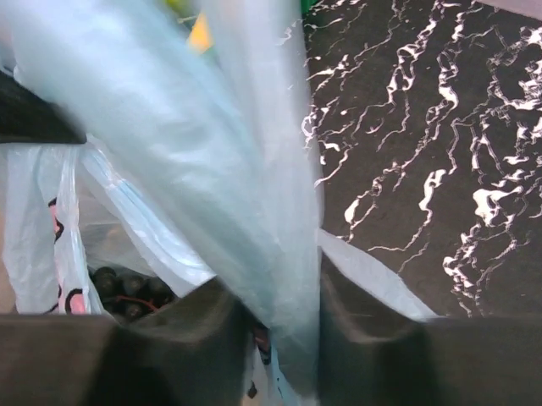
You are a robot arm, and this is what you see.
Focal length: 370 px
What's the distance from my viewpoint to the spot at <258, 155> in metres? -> 0.100
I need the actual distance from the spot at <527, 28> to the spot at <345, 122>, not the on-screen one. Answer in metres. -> 0.279
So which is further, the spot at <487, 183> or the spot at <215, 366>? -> spot at <487, 183>
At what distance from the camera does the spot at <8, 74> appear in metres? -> 0.131
